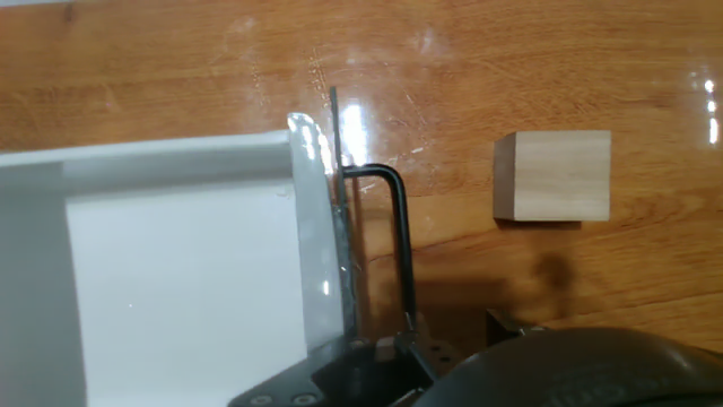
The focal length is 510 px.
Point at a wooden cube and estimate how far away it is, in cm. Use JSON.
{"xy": [550, 163], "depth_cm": 32.8}
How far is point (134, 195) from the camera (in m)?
0.278
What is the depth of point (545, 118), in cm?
38.6
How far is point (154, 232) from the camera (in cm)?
27.8
